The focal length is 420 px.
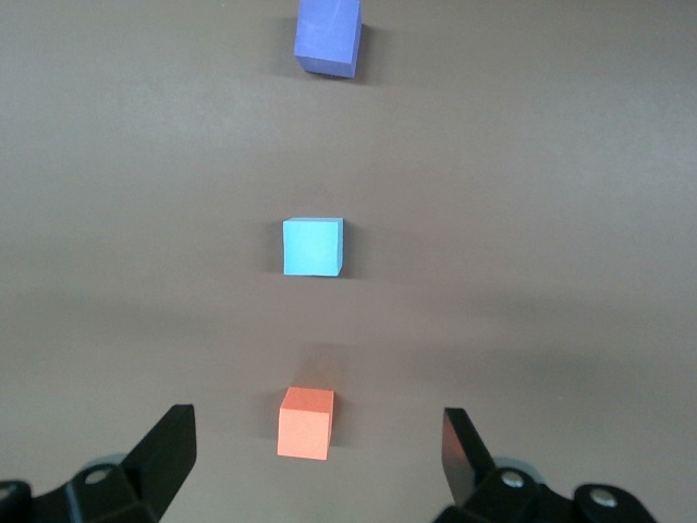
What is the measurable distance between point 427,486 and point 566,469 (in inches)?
7.40

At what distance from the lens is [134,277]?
1.777ft

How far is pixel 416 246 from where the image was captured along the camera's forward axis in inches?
20.36

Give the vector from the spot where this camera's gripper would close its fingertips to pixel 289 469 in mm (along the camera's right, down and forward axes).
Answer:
(-75, 226, 418)

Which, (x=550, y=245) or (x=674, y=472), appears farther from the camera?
(x=674, y=472)

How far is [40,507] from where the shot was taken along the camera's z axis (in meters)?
0.10

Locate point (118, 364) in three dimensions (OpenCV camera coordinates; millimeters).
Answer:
(-315, 137, 565)

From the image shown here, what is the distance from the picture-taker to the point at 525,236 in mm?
508

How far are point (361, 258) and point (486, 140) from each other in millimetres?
203

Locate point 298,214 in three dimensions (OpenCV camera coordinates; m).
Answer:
(-0.064, -0.060, 0.517)

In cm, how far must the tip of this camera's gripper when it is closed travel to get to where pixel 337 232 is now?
30.9

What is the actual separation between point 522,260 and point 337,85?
1.000ft

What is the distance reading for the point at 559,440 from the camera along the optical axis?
554mm

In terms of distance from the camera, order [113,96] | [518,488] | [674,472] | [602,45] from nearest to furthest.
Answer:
[518,488], [602,45], [113,96], [674,472]

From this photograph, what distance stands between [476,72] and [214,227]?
361mm

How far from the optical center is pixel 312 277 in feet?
1.74

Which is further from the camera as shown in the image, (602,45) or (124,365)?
(124,365)

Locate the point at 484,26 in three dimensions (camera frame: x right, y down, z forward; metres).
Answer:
(0.149, -0.265, 0.469)

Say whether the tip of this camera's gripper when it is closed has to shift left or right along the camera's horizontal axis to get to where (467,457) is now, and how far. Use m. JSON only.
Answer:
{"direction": "right", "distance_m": 0.043}

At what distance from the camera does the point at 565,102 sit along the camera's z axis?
1.570 feet

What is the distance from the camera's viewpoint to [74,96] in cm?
50.3

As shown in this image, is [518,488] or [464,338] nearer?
[518,488]

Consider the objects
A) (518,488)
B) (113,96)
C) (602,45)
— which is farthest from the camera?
(113,96)

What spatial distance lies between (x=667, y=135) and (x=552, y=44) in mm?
169

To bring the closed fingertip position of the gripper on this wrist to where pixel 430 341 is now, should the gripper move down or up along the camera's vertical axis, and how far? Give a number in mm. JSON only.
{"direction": "down", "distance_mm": 40}

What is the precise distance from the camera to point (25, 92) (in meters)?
0.51

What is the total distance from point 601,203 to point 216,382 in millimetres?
536
